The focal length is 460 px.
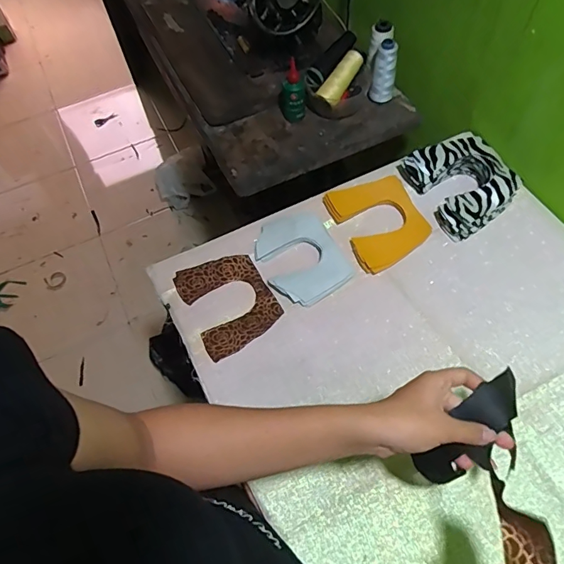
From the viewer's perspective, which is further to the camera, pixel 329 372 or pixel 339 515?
pixel 329 372

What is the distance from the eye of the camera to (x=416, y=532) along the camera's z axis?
20.79 inches

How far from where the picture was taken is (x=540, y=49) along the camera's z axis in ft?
2.14

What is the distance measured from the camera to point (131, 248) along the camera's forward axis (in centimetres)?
174.0

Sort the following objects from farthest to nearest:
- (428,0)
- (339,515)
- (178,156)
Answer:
1. (178,156)
2. (428,0)
3. (339,515)

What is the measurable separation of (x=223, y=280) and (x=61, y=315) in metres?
1.15

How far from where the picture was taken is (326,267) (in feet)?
2.33

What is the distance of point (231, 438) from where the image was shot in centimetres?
39.2

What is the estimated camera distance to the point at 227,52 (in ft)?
3.33

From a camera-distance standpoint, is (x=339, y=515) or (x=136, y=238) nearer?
(x=339, y=515)

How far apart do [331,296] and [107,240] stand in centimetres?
132.5

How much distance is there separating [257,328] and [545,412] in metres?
0.39

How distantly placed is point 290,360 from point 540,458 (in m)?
0.33

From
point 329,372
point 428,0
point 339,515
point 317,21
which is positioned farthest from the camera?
point 317,21

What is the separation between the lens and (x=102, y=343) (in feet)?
5.19

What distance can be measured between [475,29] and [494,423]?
2.130 feet

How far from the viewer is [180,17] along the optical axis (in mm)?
1146

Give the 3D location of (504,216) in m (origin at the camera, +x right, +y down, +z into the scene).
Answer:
(0.360, -0.106, 0.748)

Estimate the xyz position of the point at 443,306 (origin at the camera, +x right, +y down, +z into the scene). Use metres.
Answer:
(0.235, 0.036, 0.673)

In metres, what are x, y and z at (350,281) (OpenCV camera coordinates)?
(0.103, 0.000, 0.699)

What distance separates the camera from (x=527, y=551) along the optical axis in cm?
36.6

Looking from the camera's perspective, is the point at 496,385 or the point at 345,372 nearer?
the point at 496,385

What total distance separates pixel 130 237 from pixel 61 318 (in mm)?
383
